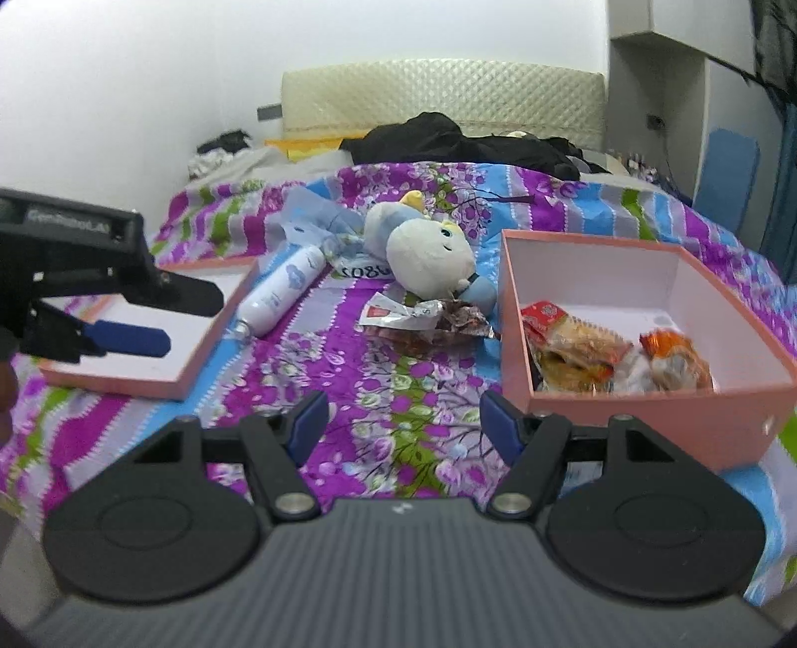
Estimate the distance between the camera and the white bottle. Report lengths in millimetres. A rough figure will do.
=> 485
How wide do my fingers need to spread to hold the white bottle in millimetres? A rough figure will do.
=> 58
